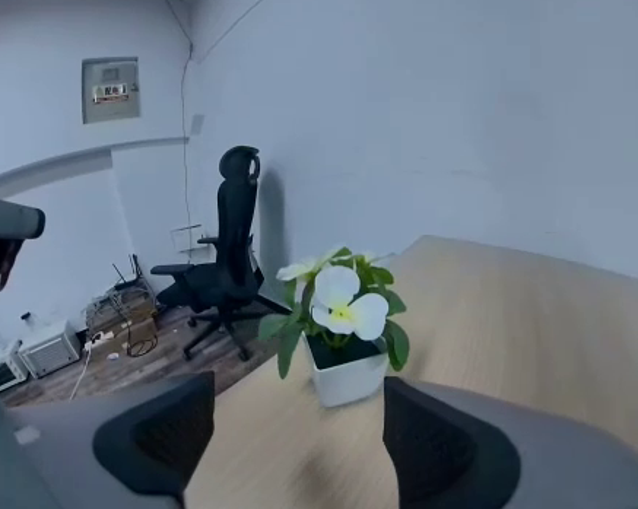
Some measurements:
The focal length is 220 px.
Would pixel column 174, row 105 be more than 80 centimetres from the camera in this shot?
yes
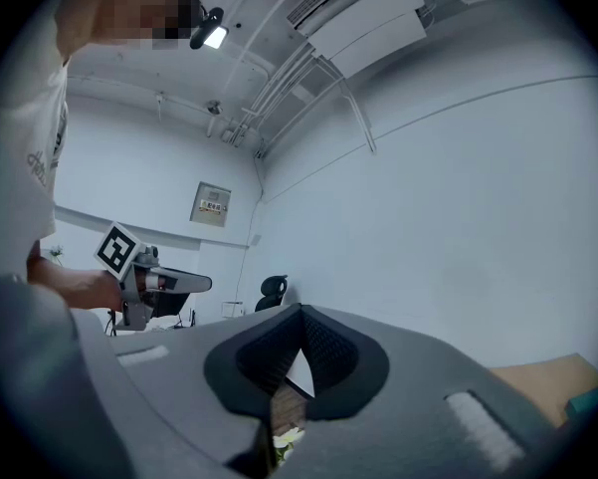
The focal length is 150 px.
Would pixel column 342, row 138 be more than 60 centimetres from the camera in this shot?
yes
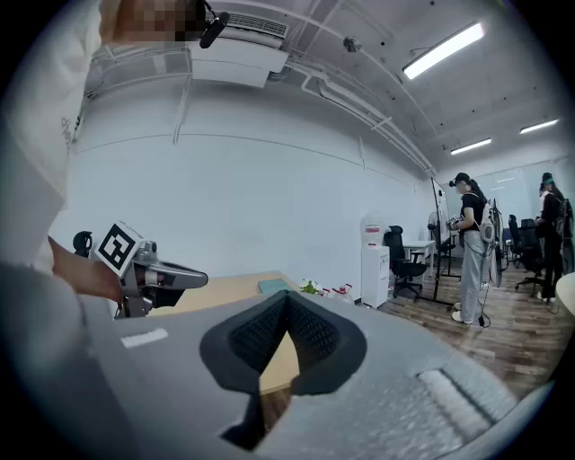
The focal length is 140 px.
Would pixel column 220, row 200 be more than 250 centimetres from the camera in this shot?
no
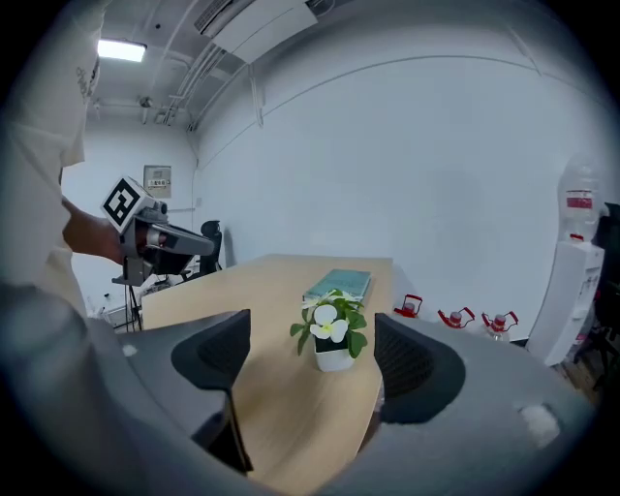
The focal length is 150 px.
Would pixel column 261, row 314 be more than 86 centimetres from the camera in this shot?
no
